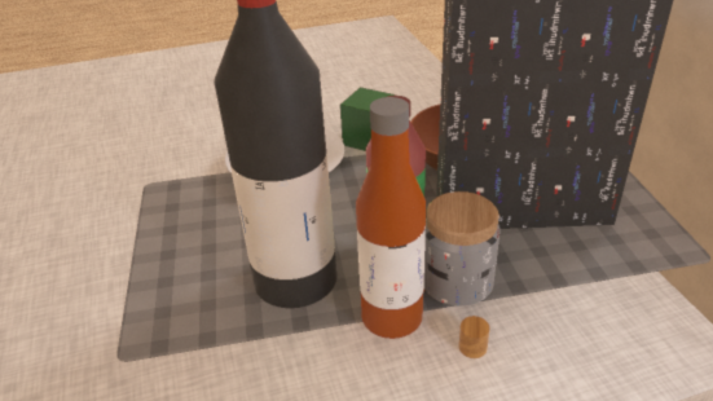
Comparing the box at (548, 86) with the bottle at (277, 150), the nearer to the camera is the bottle.
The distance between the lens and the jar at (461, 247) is 57.4 cm.
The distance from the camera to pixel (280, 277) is 60.6 cm.
